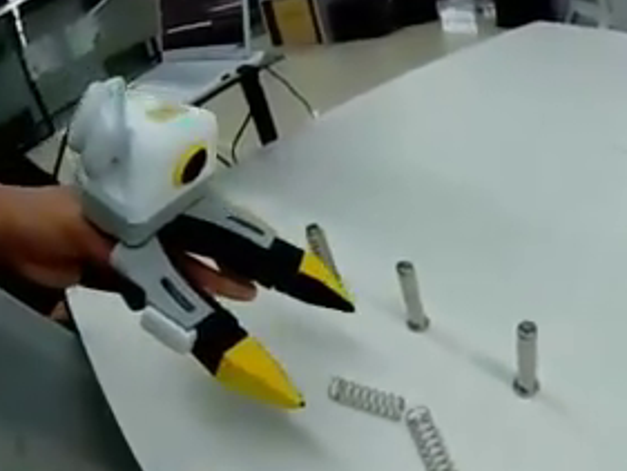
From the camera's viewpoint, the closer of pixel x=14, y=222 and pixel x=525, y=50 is pixel x=14, y=222.
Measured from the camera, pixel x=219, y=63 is 64.4 cm away.
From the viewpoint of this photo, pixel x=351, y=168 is 58.2 cm away.
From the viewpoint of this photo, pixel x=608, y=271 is 31.8 cm away.
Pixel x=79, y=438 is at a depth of 37.7 cm.
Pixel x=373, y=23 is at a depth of 476.4 cm.
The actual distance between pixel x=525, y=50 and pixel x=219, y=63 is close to 61.1 cm.
